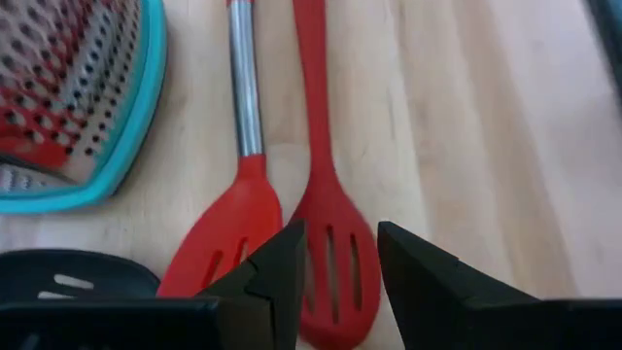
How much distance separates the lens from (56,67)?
0.131 m

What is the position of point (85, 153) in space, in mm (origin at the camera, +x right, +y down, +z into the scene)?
(-112, -12, 153)

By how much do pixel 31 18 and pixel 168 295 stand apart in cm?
12.9

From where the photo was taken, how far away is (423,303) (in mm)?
72

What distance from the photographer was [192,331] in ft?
0.118

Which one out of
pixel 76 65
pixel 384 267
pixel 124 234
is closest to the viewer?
pixel 384 267

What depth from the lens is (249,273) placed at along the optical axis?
0.067 meters

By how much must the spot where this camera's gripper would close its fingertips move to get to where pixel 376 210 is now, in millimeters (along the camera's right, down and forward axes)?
(28, 1, 79)

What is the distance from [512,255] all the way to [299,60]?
0.181 m

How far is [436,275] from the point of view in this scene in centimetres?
6.7

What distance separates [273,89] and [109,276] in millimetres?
143

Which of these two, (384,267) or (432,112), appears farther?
(432,112)

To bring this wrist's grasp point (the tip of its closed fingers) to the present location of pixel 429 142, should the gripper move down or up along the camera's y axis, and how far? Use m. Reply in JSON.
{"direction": "up", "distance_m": 0.042}

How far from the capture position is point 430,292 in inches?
2.70

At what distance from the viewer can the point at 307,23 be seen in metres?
0.214

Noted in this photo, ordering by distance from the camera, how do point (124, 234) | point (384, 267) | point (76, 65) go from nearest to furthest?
point (384, 267) < point (76, 65) < point (124, 234)

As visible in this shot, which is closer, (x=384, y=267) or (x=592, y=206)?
(x=384, y=267)

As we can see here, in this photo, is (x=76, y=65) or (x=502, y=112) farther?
(x=502, y=112)

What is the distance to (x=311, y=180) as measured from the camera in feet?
0.619

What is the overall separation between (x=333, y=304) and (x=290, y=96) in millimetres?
129

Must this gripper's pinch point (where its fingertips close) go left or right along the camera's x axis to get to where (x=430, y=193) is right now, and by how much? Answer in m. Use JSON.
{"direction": "right", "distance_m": 0.061}

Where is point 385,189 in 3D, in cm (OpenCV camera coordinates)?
(4.4, 0.7, 19.3)

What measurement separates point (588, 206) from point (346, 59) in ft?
0.592

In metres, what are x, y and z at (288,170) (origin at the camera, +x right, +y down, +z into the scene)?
(-0.016, -0.004, 0.193)

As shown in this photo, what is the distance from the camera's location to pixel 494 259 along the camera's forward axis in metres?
0.184

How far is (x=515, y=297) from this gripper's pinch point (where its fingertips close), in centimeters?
5.8

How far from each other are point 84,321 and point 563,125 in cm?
26.5
